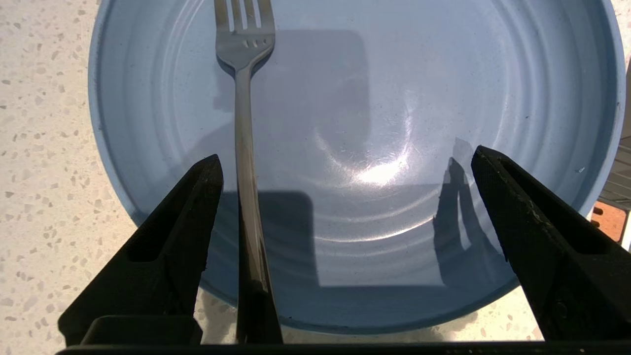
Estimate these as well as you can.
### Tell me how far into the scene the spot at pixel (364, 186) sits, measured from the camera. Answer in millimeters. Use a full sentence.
The z-distance from the camera to the spot at pixel (364, 186) is 131 millimeters.

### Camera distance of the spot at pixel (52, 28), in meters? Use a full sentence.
The estimated depth of the spot at pixel (52, 28) from the camera is 0.151 meters.

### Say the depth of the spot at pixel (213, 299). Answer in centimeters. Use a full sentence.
The camera sees the spot at pixel (213, 299) at a depth of 13.1 centimeters.

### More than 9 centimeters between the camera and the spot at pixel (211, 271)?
Yes

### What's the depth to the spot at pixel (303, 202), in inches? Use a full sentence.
Along the camera's viewing axis, the spot at pixel (303, 202) is 5.1 inches out.

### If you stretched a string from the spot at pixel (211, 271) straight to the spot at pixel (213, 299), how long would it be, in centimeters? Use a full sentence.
Measured in 3D, the distance from the spot at pixel (211, 271) to the spot at pixel (213, 299) is 2.4 centimeters.

